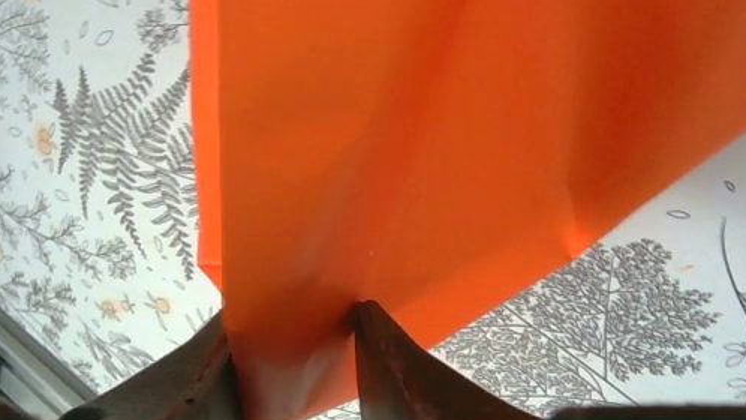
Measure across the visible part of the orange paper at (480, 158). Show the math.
Physical size ≈ 18.0 cm
Edge pixels: (198, 158), (704, 158)
Size in the image = 704 - 198 = 506 px
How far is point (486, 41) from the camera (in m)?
0.160
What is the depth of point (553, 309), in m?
0.202
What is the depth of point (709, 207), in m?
0.171
